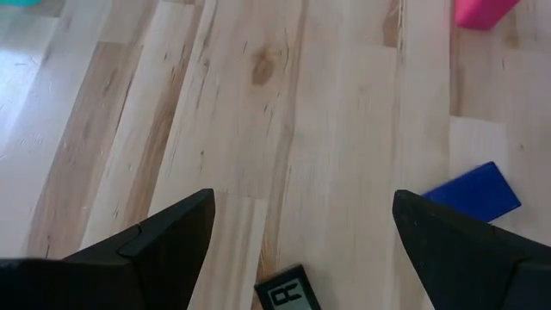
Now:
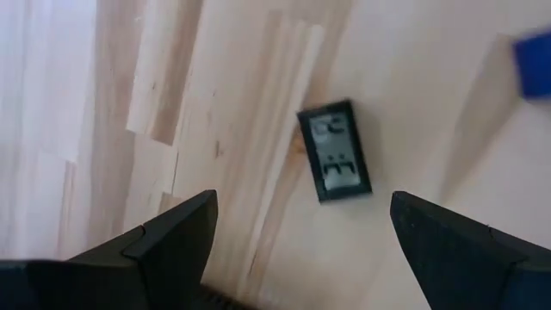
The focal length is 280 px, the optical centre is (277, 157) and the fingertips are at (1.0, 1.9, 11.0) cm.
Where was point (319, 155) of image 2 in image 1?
out of view
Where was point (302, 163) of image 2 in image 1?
out of view
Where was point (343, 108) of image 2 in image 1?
[295, 273]
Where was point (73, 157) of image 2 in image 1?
out of view
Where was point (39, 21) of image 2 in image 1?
out of view
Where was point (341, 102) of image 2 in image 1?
[294, 268]
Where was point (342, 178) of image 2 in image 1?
out of view
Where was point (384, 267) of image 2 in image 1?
out of view
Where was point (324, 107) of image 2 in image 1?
[278, 276]
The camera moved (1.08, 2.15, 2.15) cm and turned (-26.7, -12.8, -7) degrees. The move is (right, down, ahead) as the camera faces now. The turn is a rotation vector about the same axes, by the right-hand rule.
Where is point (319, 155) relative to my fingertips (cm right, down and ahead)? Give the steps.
Match in image 1: out of view, so can't triangulate
Estimated depth ≈ 18.0 cm
Right of the camera = (x - centre x) × depth / focal length = (319 - 277) × 18.0 / 280 = 2.7 cm
Down from the camera = (y - centre y) × depth / focal length = (155 - 157) × 18.0 / 280 = -0.1 cm
From the fingertips = (right, down, depth) - fingertips = (2.7, -0.1, 18.0) - (1.0, 1.9, 11.0) = (1.7, -2.0, 7.0) cm
Between the fingers? no
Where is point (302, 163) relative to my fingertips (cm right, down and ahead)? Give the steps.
Match in image 1: out of view, so can't triangulate
Estimated depth ≈ 19.7 cm
Right of the camera = (x - centre x) × depth / focal length = (302 - 277) × 19.7 / 280 = 1.8 cm
Down from the camera = (y - centre y) × depth / focal length = (163 - 157) × 19.7 / 280 = 0.4 cm
From the fingertips = (right, down, depth) - fingertips = (1.8, 0.4, 19.7) - (1.0, 1.9, 11.0) = (0.8, -1.5, 8.7) cm
Between the fingers? no
